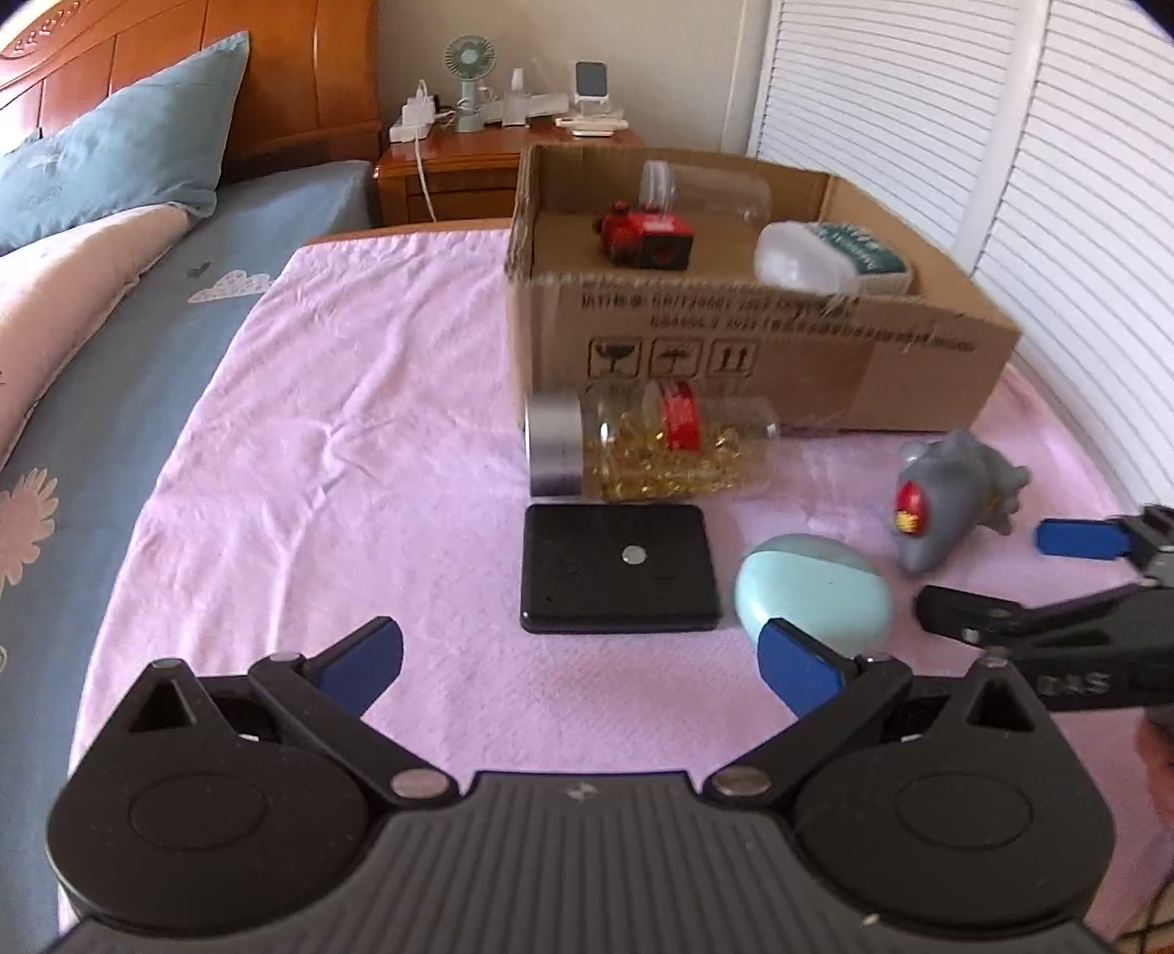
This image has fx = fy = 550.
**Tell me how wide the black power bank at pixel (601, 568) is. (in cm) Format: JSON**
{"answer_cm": 6.6}

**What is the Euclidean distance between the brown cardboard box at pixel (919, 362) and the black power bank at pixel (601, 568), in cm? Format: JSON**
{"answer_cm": 17.4}

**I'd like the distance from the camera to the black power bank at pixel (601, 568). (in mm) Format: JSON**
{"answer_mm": 186}

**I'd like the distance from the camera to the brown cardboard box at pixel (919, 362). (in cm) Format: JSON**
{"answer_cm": 21.3}

